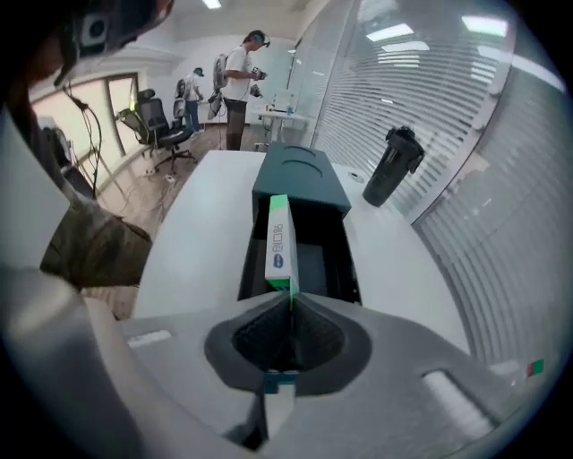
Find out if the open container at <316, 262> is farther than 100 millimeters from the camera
yes
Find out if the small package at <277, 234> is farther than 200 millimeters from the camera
no
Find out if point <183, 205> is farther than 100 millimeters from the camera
yes
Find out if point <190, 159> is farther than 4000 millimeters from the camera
no
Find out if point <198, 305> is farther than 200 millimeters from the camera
no
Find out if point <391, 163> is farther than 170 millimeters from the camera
yes
